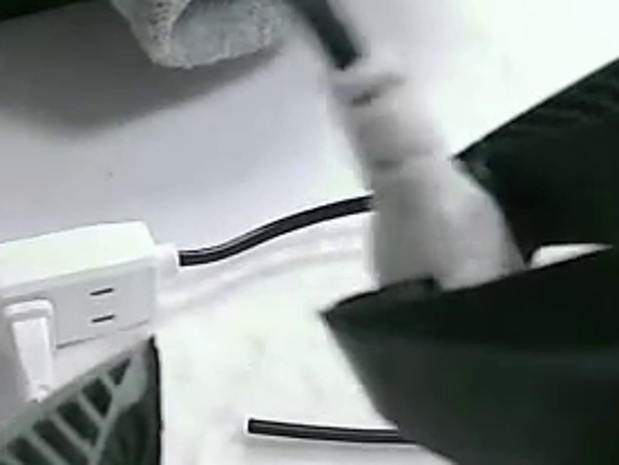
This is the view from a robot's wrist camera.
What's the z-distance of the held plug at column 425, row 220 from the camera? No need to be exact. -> 102 millimetres
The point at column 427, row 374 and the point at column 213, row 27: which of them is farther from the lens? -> the point at column 213, row 27
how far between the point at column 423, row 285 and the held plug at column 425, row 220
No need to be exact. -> 7 millimetres
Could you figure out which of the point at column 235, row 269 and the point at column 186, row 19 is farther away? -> the point at column 186, row 19
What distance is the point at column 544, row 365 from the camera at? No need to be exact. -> 78 millimetres
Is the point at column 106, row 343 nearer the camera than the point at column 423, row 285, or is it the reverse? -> the point at column 423, row 285
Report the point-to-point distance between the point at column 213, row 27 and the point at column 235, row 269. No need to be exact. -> 90 millimetres
